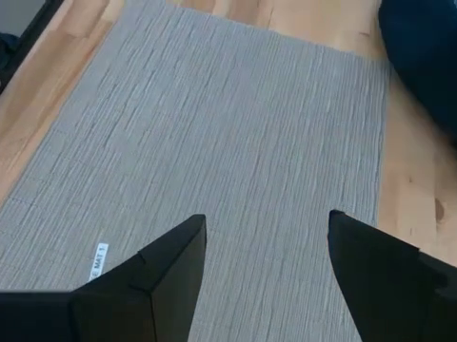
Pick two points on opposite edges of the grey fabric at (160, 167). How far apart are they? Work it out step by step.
Physical size ≈ 36.0 cm
Endpoints: (43, 141), (375, 215)
Size in the image = √((375 - 43)² + (215 - 141)²) = 340 px
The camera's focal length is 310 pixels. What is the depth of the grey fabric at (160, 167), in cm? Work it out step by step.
Distance = focal length · physical size / size in the image = 310 · 36.0 / 340 = 32.8 cm
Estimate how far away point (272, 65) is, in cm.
39.5
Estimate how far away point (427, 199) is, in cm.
34.5
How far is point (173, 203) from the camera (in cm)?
30.8
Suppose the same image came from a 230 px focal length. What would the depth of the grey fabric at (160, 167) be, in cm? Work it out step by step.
Distance = focal length · physical size / size in the image = 230 · 36.0 / 340 = 24.4 cm
